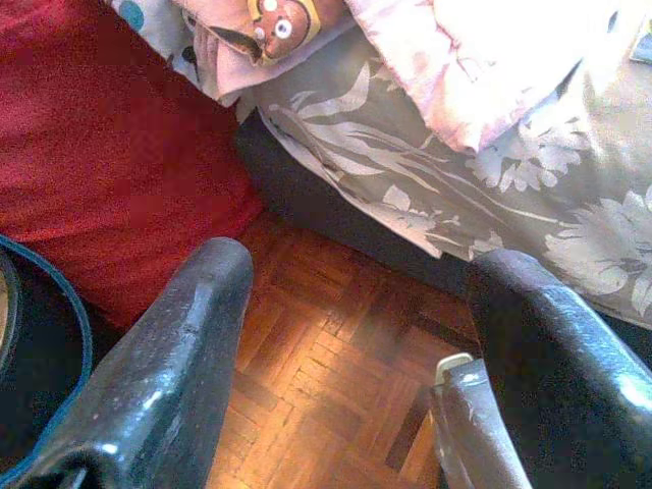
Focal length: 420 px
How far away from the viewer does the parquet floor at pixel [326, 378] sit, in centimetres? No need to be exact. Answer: 65
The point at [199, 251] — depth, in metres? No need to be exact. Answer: 0.09
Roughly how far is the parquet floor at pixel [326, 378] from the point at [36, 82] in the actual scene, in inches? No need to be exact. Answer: 21
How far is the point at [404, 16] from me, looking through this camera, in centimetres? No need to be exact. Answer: 32
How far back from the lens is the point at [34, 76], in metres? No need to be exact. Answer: 0.42
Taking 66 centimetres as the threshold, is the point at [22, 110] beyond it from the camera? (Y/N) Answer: N
